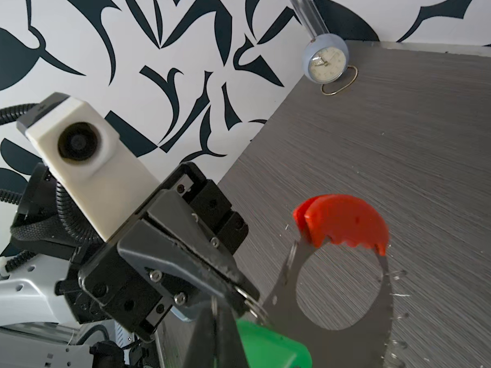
How wide must the gripper open to fit around the small clock? Use centimetres. Number only. 8.7
